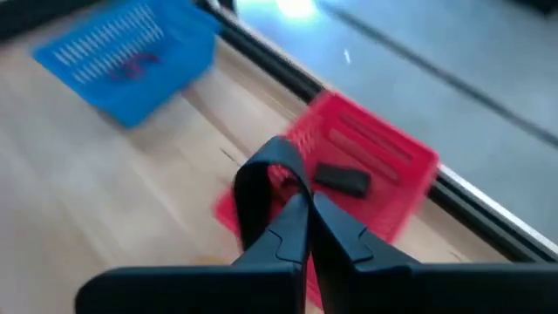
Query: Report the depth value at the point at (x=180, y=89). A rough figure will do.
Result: 0.32 meters
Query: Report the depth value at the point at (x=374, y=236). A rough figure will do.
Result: 0.07 meters
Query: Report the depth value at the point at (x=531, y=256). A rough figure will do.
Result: 0.23 meters
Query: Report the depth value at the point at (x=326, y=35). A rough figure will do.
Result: 1.74 meters
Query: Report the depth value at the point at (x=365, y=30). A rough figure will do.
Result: 1.78 meters
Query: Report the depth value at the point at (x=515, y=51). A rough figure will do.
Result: 1.76 meters
